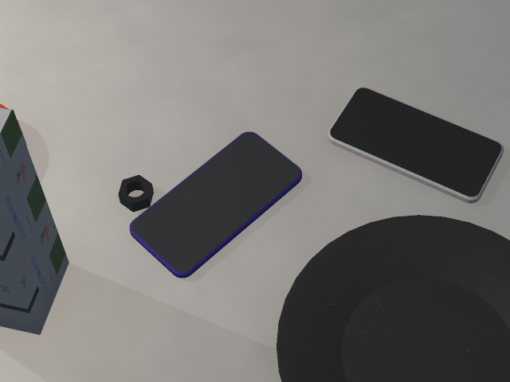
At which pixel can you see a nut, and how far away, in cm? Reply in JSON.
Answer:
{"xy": [135, 185], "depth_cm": 78.9}

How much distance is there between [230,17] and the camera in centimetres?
90.6

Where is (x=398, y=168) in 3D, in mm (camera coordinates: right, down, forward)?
(122, -19, 794)

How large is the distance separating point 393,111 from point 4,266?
0.373 metres

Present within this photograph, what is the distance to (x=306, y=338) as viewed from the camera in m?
0.701

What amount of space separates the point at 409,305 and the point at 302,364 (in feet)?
0.332

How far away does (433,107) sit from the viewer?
840 mm

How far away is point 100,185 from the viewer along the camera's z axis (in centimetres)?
79.8

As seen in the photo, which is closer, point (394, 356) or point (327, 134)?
point (394, 356)

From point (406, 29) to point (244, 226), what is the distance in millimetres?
272

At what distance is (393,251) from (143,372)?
8.56 inches

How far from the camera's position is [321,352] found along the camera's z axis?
699mm

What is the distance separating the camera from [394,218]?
0.752m

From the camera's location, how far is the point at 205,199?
2.554 feet

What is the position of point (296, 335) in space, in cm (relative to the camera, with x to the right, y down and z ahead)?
(3.1, 10.9, 70.0)

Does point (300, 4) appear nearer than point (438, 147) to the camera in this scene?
No

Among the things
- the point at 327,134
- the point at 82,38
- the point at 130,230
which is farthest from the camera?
the point at 82,38

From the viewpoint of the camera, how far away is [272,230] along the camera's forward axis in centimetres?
77.0
